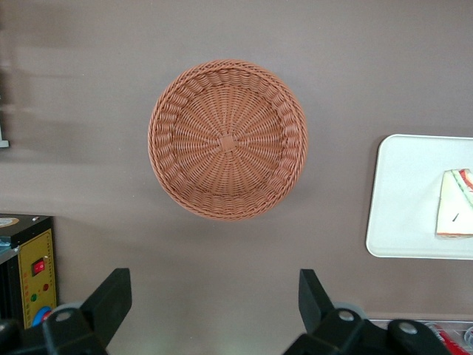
So how far away from us is the basket in this picture? About 56.7 centimeters
Tell me the width of the basket in the real world. About 29.1 centimeters
